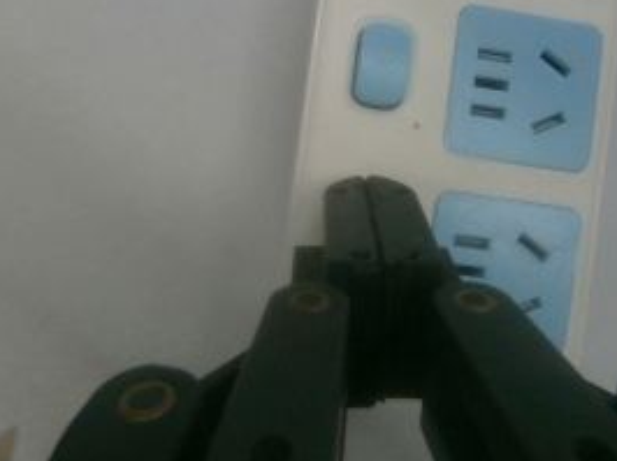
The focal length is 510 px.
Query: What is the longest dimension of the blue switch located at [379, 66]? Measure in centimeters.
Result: My estimate is 1.9 centimeters.
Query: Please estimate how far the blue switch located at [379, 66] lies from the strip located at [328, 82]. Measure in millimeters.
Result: Around 12 millimeters, point to point.
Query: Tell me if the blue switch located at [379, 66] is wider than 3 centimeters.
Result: no
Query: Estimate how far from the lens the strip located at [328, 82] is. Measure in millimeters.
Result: That's 110 millimeters.
